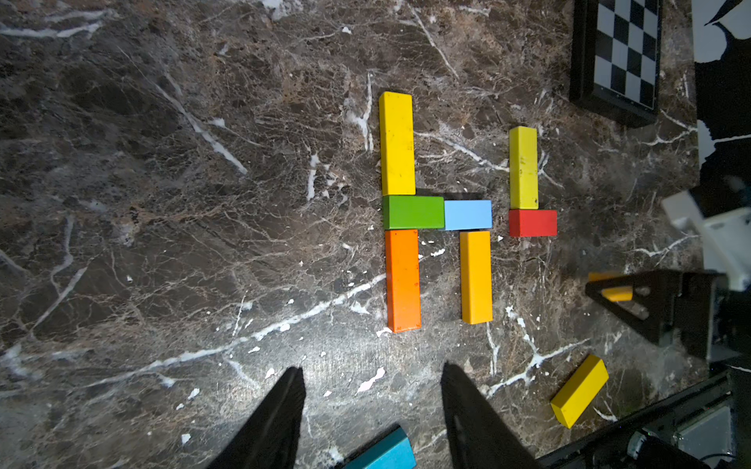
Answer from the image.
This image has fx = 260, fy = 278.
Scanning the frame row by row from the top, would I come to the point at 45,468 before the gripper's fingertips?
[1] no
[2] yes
1
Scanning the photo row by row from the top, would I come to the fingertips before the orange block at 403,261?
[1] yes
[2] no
2
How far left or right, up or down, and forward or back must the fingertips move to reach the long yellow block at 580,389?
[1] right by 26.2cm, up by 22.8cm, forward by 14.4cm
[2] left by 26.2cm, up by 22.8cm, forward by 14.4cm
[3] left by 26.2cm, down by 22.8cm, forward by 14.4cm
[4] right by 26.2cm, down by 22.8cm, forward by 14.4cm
4
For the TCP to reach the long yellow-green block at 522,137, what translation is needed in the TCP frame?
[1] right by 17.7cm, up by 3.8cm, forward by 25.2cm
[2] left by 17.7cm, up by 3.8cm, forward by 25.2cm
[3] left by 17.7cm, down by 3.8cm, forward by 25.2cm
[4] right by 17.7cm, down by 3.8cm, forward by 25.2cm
1
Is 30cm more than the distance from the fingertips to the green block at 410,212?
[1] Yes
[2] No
1
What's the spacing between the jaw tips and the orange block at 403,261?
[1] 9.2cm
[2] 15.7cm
2
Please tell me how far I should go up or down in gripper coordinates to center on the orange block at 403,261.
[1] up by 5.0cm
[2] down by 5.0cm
2
